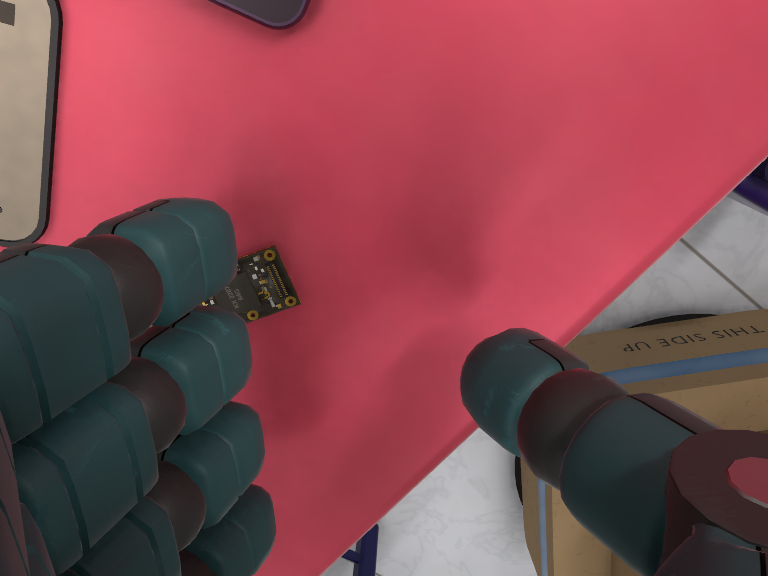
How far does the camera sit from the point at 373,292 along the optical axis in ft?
0.647

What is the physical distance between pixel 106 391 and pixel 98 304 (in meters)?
0.021

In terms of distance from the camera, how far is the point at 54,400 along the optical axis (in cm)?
10.5

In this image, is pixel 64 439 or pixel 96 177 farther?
pixel 96 177

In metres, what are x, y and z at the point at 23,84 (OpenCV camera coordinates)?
(-0.093, -0.053, 0.165)

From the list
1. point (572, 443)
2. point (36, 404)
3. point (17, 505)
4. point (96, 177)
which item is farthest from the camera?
point (96, 177)

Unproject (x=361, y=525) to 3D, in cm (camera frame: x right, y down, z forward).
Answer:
(-0.8, 8.7, 23.5)

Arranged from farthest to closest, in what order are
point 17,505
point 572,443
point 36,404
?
point 572,443, point 36,404, point 17,505

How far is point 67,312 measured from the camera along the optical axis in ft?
0.345

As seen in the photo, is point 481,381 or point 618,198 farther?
point 618,198

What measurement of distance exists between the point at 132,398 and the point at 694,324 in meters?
1.011

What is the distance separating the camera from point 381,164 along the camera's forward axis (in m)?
0.182

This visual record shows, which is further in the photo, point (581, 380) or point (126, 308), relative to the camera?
point (581, 380)

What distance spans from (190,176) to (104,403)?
78 millimetres

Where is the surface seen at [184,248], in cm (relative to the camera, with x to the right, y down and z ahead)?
(-4.2, -0.8, 13.3)

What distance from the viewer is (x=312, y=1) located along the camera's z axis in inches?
6.44

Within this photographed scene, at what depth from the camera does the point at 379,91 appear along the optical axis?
0.569 feet

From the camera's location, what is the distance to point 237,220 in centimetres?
18.5

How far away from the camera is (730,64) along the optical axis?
6.99 inches

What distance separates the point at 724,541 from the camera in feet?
0.323

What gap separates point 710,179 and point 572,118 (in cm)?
4.8

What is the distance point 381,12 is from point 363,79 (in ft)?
0.057

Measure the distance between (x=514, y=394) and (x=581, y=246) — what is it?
6.7 cm
